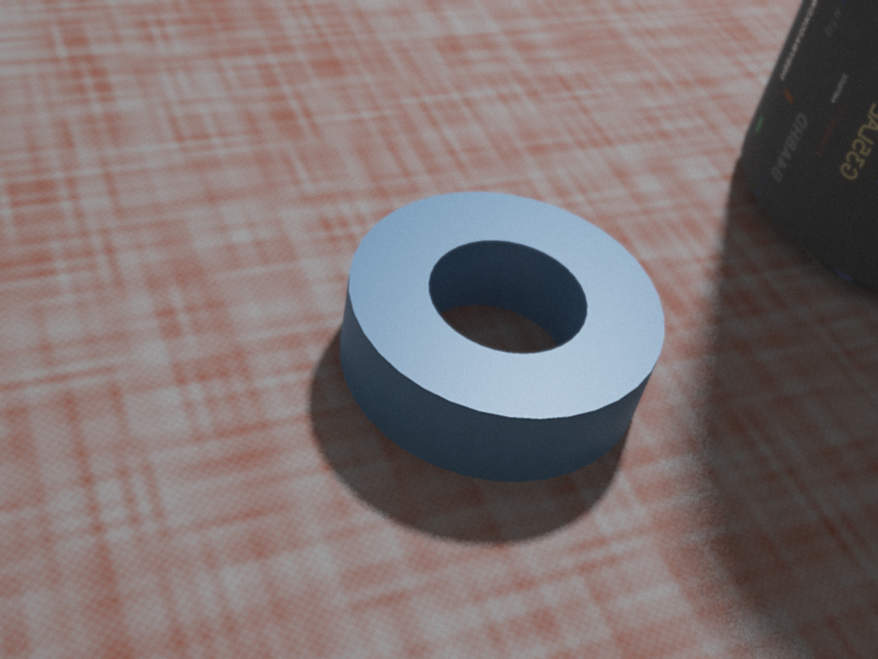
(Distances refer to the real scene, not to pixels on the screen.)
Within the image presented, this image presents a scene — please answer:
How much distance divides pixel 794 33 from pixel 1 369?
0.626 feet

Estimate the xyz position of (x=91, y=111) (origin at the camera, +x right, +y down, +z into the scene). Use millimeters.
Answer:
(-84, -53, 273)

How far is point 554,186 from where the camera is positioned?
0.922 feet

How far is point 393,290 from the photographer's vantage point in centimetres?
21.8

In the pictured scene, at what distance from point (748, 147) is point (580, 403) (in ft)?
0.371

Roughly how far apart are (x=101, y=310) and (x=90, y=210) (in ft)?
0.102

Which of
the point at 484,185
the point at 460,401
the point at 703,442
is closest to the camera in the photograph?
the point at 460,401

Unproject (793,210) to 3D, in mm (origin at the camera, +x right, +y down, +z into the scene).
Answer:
(84, -28, 268)

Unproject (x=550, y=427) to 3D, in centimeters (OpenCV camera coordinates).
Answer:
(2.0, 1.8, 20.4)

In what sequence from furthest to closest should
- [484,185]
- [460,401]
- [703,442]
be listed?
[484,185] > [703,442] > [460,401]

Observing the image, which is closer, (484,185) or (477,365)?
(477,365)

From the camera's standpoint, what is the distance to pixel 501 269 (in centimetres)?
23.9

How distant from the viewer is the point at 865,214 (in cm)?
25.4

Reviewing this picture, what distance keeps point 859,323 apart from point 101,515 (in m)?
0.173

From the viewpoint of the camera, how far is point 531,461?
0.210 meters

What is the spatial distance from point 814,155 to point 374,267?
4.28 inches

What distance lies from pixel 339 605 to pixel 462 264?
3.08 inches

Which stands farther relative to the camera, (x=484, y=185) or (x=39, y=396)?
(x=484, y=185)

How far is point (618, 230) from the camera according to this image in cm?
27.3

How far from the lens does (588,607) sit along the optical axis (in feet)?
0.649

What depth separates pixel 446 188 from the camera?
274 millimetres

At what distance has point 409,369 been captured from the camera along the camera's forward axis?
0.205m
